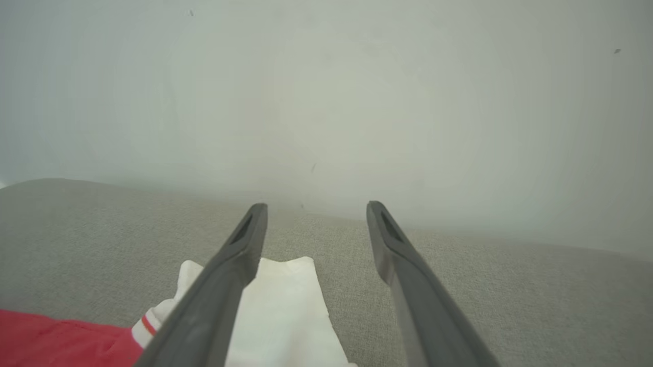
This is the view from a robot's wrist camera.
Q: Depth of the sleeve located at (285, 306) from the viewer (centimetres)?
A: 20.4 centimetres, roughly.
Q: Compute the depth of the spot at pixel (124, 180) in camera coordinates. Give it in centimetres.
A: It's 60.2 centimetres away.
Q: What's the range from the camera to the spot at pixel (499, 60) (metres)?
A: 0.324 metres from the camera.
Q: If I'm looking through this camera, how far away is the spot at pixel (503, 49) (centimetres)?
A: 31.7 centimetres, roughly.
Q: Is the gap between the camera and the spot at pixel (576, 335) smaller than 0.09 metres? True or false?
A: false
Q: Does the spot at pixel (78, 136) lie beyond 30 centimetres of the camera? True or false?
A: true
